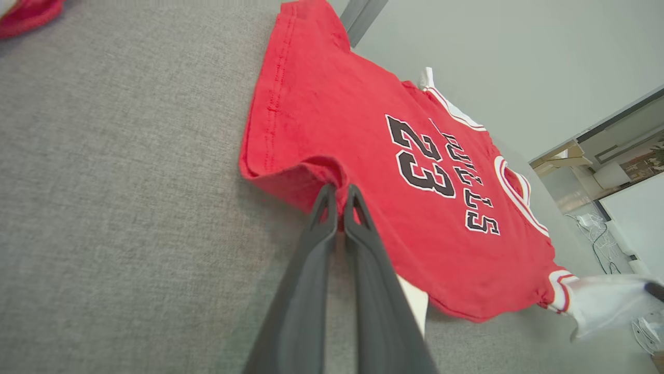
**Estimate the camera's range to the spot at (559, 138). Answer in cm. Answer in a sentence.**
Relative to the camera, the spot at (559, 138) sits at a depth of 97.0 centimetres.

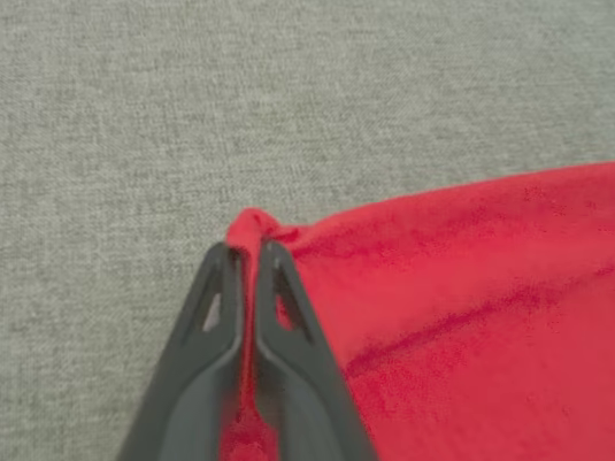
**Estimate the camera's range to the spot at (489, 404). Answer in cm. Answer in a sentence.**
Relative to the camera, the spot at (489, 404) sits at a depth of 12.1 centimetres.

